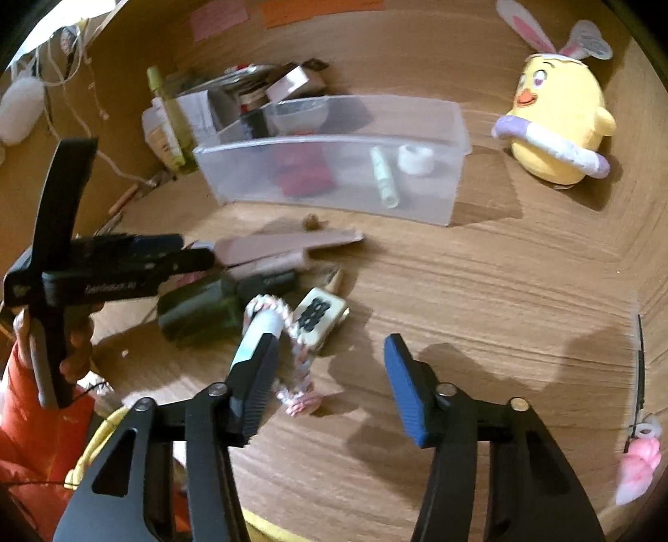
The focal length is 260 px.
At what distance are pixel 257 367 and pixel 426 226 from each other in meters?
0.177

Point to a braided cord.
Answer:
(302, 402)

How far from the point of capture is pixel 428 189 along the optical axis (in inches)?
7.07

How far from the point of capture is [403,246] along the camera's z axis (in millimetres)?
194

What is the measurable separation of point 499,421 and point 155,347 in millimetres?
222

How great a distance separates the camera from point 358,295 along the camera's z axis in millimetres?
171

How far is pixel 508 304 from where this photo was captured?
145mm

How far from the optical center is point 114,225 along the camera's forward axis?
0.333m

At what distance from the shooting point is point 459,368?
0.127 metres

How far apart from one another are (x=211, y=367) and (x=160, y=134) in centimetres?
42.4

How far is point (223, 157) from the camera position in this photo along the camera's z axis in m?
0.220

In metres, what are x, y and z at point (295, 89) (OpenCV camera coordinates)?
(-0.051, -0.284, 0.312)

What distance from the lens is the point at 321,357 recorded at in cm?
14.7

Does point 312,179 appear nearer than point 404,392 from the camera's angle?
No

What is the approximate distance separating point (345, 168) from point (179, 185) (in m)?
0.319

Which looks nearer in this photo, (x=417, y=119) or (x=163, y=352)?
(x=163, y=352)

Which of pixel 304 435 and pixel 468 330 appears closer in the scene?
pixel 304 435

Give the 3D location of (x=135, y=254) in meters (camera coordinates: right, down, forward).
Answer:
(-0.120, -0.014, 0.127)
